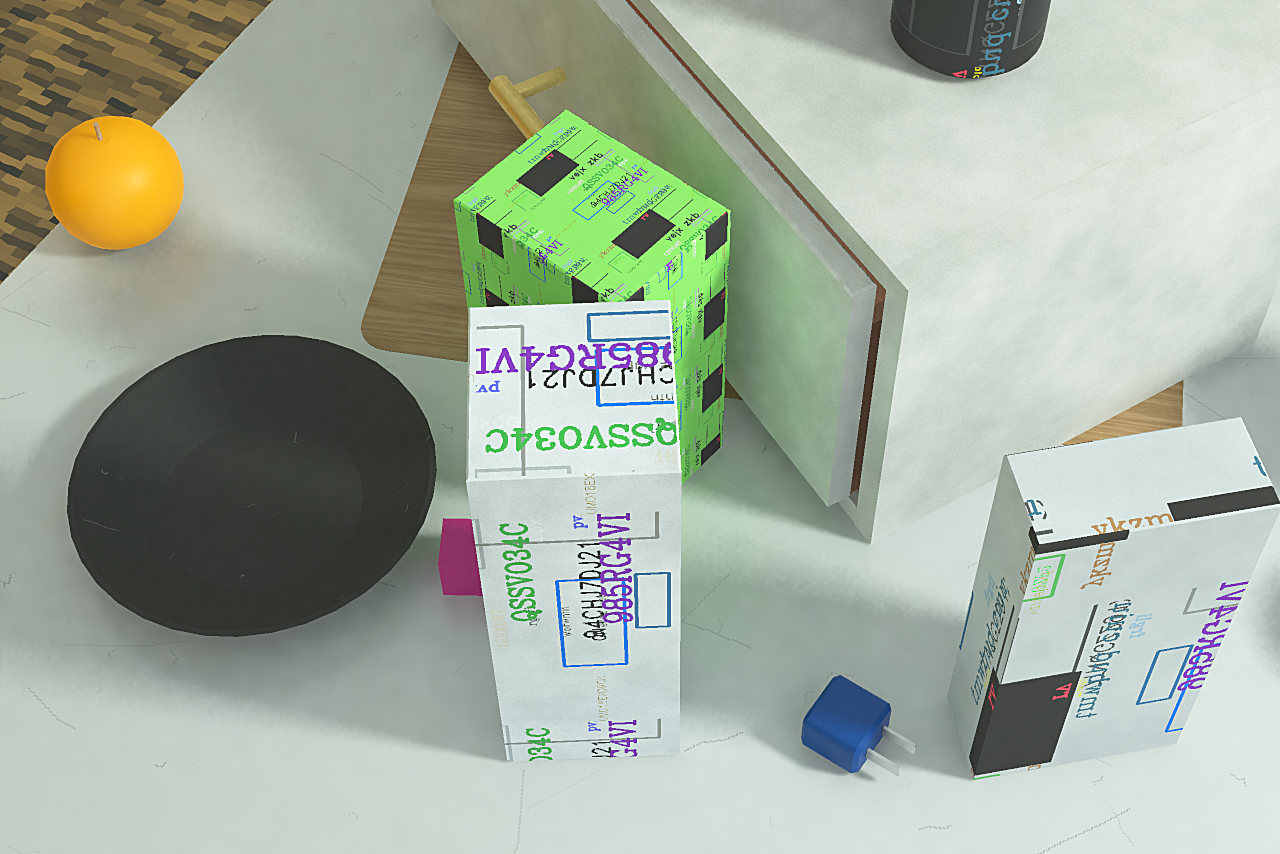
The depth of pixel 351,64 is 108 cm.
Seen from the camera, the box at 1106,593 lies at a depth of 71 cm.
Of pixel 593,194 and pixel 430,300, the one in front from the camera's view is pixel 593,194.
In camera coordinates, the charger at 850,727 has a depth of 81 cm.
